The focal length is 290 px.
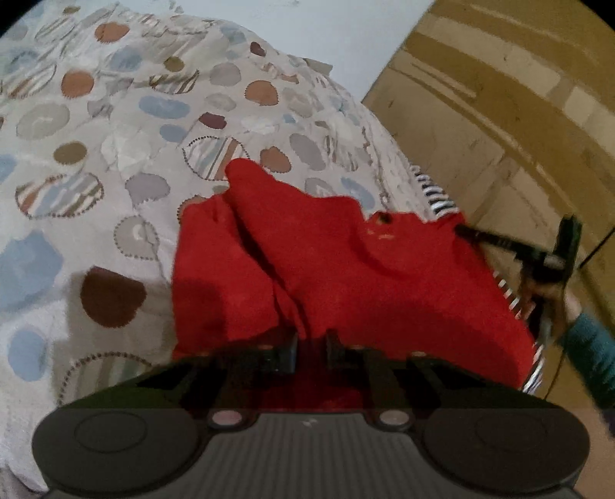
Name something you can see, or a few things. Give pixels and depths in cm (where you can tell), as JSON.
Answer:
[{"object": "patterned bedspread", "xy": [96, 134], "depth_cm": 21.4}, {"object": "teal sleeve", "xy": [592, 357]}, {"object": "red garment", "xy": [308, 261]}]

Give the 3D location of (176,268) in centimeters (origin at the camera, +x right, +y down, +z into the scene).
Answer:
(-8.8, 0.2, 17.4)

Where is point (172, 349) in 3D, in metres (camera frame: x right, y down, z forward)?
(-0.083, 0.050, 0.153)

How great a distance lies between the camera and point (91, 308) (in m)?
0.133

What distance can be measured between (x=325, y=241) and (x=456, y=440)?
0.189m

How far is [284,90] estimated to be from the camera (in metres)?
0.451

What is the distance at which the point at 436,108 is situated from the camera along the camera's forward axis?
1018 mm

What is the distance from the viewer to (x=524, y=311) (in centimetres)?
32.1

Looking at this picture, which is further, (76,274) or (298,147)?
(298,147)

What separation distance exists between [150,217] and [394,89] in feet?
4.776

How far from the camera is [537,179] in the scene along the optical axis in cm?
68.4

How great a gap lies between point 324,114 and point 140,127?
1.250 ft

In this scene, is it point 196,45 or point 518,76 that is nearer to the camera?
point 196,45

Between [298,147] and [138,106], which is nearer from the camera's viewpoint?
[138,106]

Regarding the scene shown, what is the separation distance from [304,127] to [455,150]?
0.817 meters

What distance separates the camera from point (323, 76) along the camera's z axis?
0.660 meters

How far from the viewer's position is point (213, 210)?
21.6 cm

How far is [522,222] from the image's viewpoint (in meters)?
0.740
